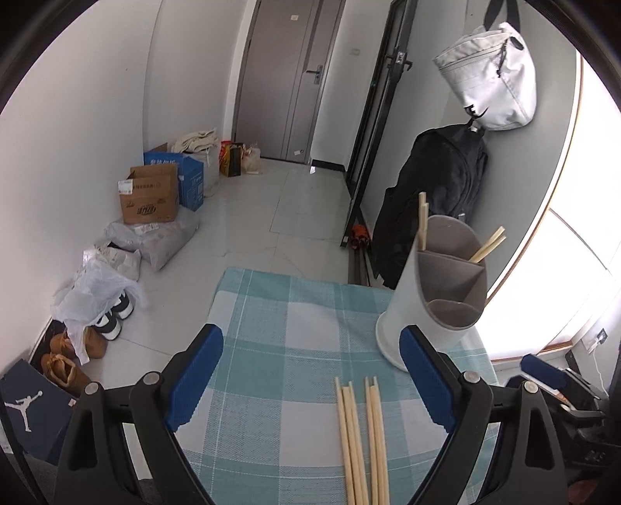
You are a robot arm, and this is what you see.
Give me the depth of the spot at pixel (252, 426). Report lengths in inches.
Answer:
Approximately 7.7 in.
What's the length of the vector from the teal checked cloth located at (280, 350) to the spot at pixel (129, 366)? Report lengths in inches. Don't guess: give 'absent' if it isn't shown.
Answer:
Approximately 24.4 in.
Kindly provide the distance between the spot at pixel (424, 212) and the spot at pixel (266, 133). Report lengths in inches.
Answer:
Approximately 95.9 in.
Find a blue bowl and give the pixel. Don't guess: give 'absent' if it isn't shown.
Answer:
absent
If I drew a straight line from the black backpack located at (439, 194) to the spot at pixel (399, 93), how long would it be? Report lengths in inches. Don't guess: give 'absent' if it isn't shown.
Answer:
Approximately 38.4 in.
